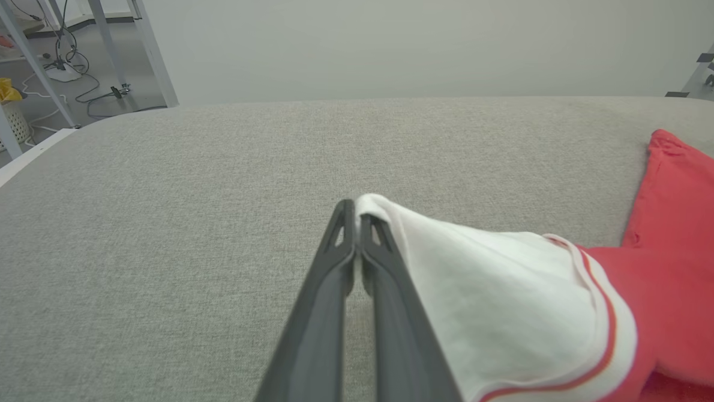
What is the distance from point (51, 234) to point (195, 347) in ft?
0.54

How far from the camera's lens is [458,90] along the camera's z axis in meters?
0.64

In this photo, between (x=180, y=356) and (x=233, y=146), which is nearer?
(x=180, y=356)

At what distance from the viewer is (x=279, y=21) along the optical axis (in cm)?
52.4

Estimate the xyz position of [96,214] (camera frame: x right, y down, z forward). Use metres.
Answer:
(-0.211, 0.012, 0.223)

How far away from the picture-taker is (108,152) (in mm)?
293

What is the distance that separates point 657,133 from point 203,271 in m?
0.46

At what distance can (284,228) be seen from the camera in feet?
0.71

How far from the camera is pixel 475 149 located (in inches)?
11.54

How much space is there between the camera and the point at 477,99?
413mm

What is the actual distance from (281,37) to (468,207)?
1.657ft

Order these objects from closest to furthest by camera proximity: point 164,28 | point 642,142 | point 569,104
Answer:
1. point 642,142
2. point 569,104
3. point 164,28

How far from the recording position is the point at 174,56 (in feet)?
1.82

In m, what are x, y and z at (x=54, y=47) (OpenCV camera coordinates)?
(-1.929, -0.973, 1.646)

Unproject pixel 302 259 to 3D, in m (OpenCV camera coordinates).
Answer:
(-0.037, 0.039, 0.197)

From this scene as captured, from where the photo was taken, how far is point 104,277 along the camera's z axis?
0.18m

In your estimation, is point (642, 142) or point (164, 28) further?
point (164, 28)

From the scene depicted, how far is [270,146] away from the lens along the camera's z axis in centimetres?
29.3

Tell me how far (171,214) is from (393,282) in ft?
0.71

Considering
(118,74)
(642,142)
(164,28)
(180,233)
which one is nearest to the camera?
(180,233)

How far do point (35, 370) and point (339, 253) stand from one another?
19.9cm

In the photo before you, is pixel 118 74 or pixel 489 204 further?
pixel 118 74

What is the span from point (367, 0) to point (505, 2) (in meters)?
0.26
